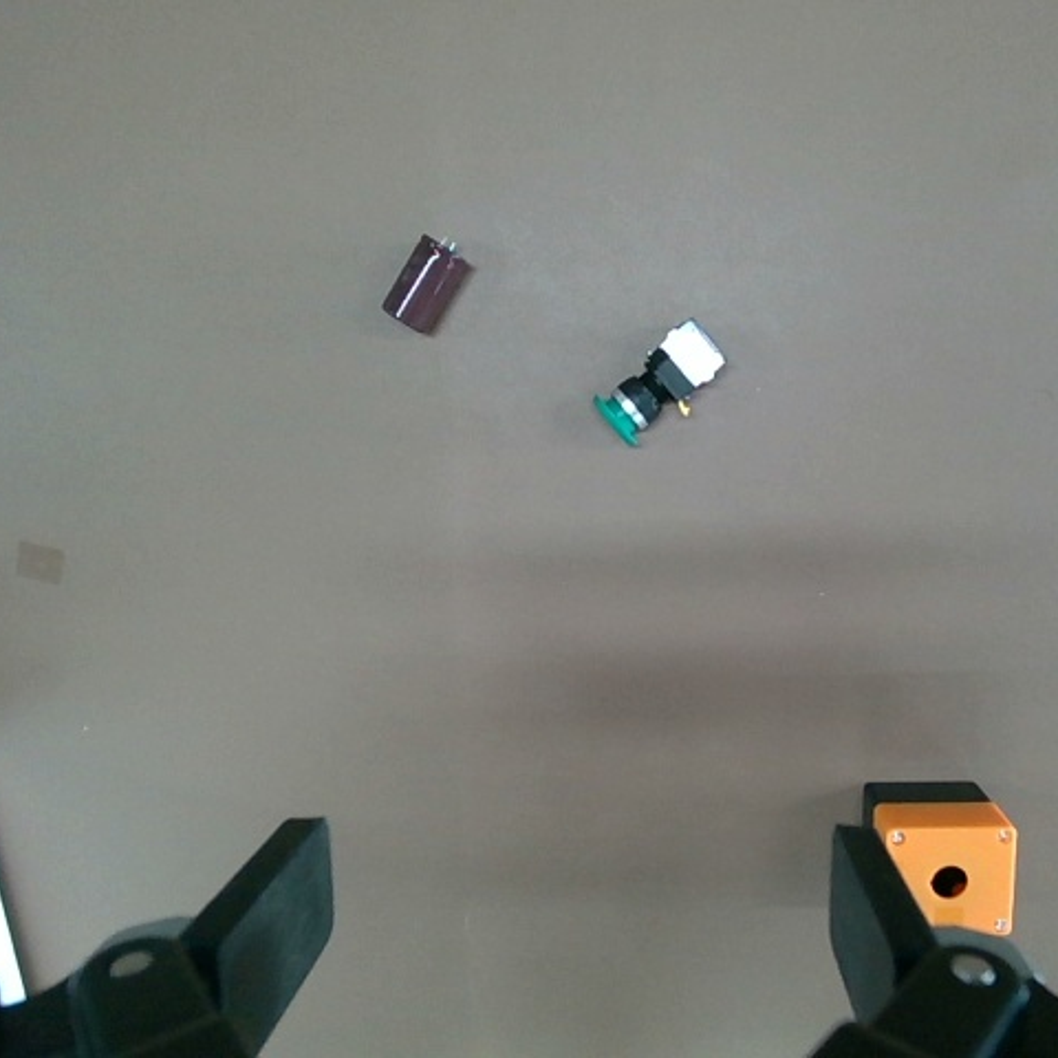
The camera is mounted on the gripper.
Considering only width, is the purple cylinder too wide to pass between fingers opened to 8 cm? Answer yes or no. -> No
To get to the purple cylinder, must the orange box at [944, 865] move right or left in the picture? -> left
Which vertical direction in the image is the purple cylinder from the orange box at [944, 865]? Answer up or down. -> up
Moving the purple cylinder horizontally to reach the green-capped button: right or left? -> right
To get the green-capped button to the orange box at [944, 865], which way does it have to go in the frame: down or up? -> down
